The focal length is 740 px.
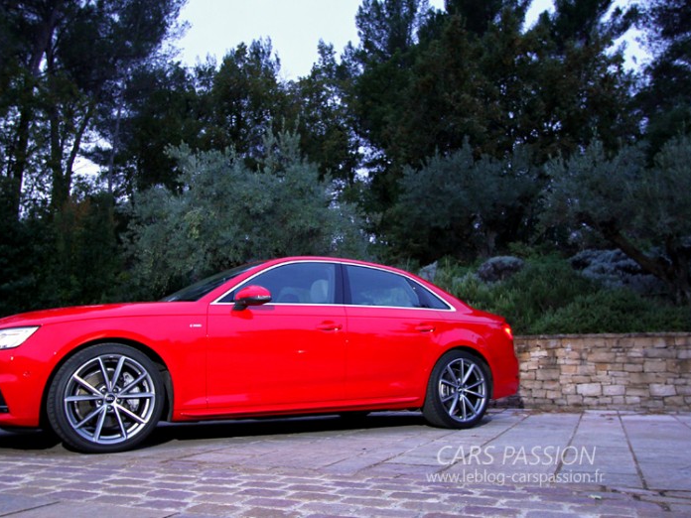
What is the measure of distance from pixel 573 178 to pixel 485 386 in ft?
23.5

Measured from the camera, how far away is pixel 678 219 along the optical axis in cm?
1180

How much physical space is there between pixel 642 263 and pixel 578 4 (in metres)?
21.6

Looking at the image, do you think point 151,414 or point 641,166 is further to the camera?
point 641,166

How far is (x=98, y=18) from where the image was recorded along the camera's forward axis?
30.0 meters

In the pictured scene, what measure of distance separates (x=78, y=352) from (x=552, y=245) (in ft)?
59.2

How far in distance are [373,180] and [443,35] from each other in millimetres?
9829

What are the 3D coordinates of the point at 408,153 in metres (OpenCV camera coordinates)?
(2.36, -3.97, 27.75)

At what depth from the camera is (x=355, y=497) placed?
373cm

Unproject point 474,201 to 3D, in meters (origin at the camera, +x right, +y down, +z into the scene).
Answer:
(3.87, -1.72, 22.29)

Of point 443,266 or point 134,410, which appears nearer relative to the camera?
point 134,410

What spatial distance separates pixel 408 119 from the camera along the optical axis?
92.7 ft

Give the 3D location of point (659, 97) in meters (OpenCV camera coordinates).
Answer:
(13.53, -6.95, 31.92)

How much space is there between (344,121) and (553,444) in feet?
103

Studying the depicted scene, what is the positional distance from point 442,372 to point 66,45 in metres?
28.2

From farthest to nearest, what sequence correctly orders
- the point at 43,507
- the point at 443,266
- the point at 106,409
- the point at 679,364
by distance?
the point at 443,266 > the point at 679,364 > the point at 106,409 > the point at 43,507

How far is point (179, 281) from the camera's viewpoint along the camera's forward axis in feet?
47.7

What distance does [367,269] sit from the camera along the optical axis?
6.81 meters

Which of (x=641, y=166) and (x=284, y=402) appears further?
(x=641, y=166)

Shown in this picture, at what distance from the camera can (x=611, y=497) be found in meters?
3.80

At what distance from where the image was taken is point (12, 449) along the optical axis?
212 inches

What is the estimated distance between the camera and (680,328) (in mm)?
10995

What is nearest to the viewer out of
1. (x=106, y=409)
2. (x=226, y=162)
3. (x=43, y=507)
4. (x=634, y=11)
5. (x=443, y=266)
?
(x=43, y=507)
